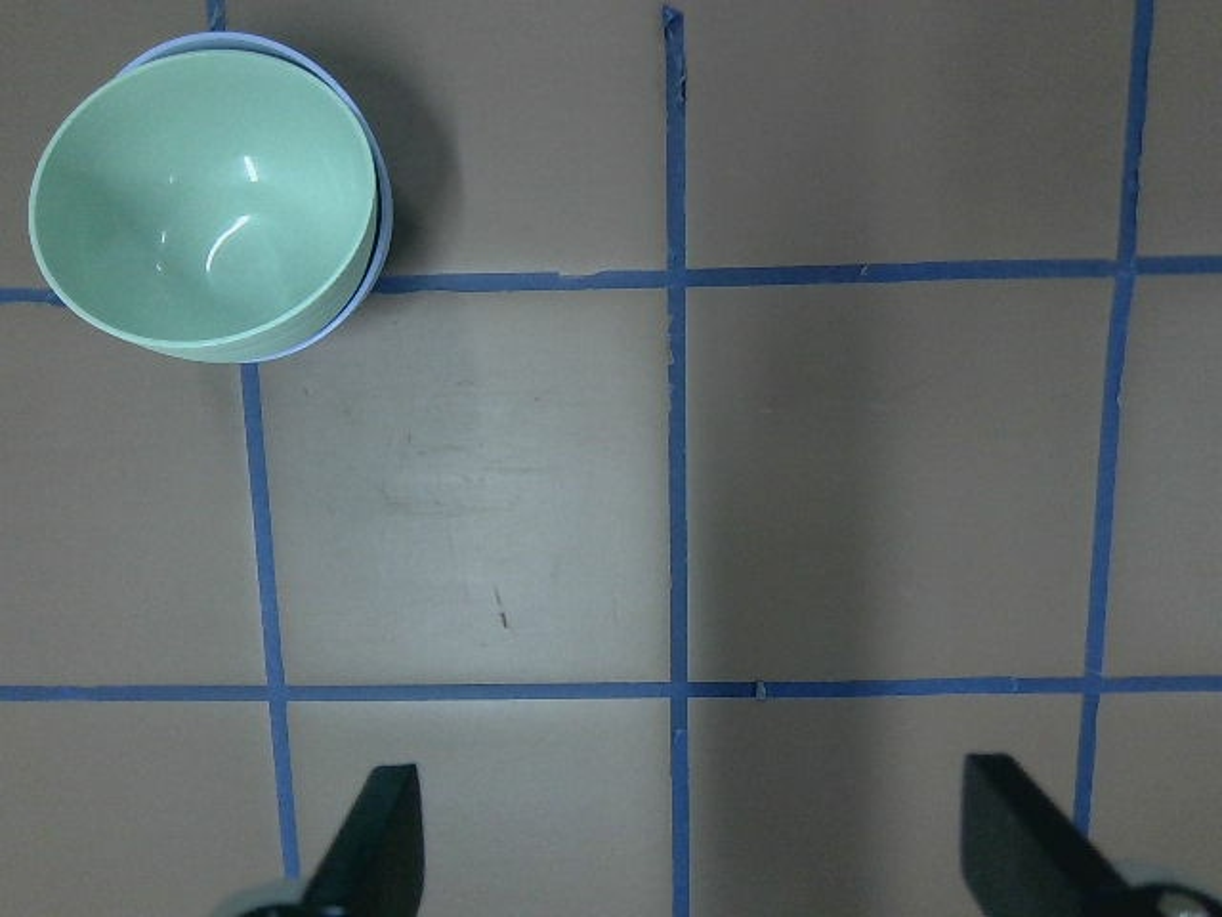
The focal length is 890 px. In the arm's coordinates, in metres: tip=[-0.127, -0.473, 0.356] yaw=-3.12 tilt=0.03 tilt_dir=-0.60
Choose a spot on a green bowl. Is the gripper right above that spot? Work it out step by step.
Green bowl: pixel (205, 190)
Going straight down, the gripper lands at: (656, 503)
Error right in the picture ≈ -0.233 m
Error up in the picture ≈ 0.175 m
Picture right, in the arm's axes = (cos(yaw), sin(yaw)) = (cos(-3.12), sin(-3.12)) = (-1.000, -0.022)
Picture up, in the arm's axes = (-sin(yaw), cos(yaw)) = (0.022, -1.000)
Move = error right × picture right + error up × picture up = -0.233 × (-1.000, -0.022) + 0.175 × (0.022, -1.000) = (0.237, -0.170) m
New position = tip + move = (-0.127, -0.473) + (0.237, -0.170) = (0.110, -0.643) m
Distance to move = √(0.237² + (-0.170)²) = 0.292 m
Lined up (within 0.02 m)? 0.292 ≥ 0.02, so no
